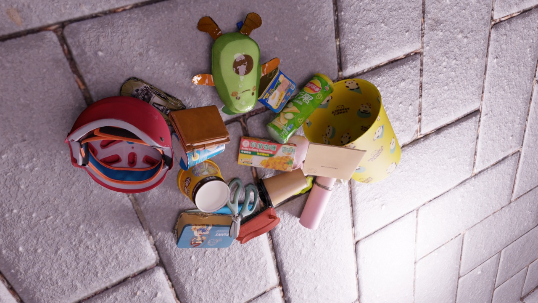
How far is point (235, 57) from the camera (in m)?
0.887
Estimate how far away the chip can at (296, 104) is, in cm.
106.2
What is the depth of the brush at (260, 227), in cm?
117.2
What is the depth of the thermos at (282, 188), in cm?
113.0
